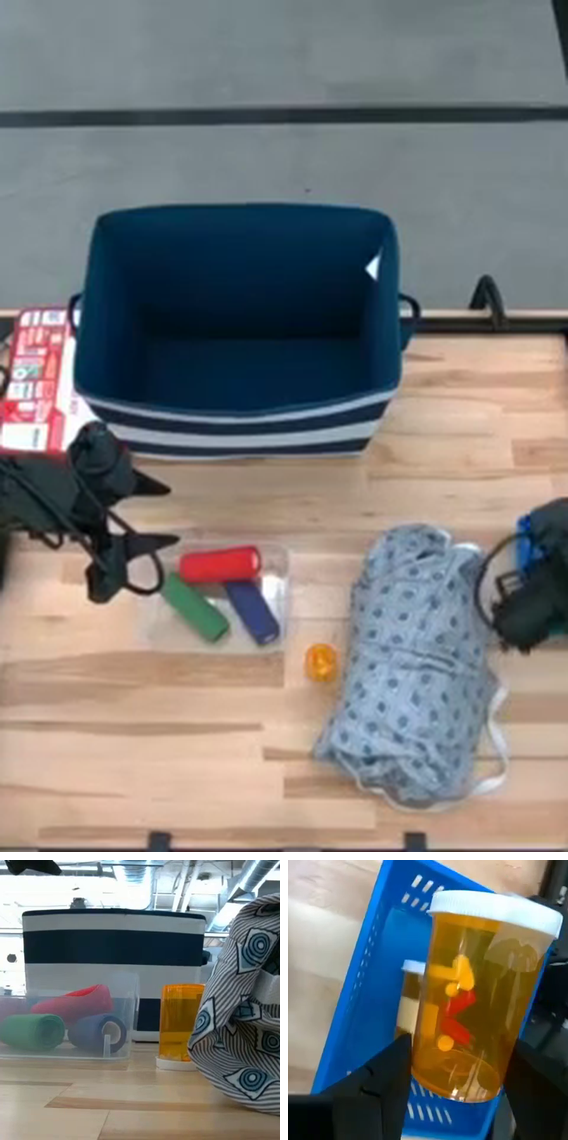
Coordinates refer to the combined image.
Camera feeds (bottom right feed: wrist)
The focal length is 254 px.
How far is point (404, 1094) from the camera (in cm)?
8.6
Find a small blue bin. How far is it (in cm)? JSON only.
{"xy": [366, 993], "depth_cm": 18.7}
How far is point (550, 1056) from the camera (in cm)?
20.9
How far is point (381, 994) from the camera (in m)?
0.191
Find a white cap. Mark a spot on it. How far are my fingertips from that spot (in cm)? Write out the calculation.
Where the fingertips would meet: pixel (457, 1044), depth ~ 10.9 cm
White cap: pixel (495, 910), depth ~ 7.1 cm
Ahead = object depth - fingertip depth = 7.1 - 10.9 = -3.8 cm
Right of the fingertips ~ 0.7 cm
Down from the fingertips ~ -4.4 cm
Distance = sqrt(ahead**2 + right**2 + down**2) = sqrt((-3.8)**2 + 0.7**2 + (-4.4)**2) = 5.9 cm
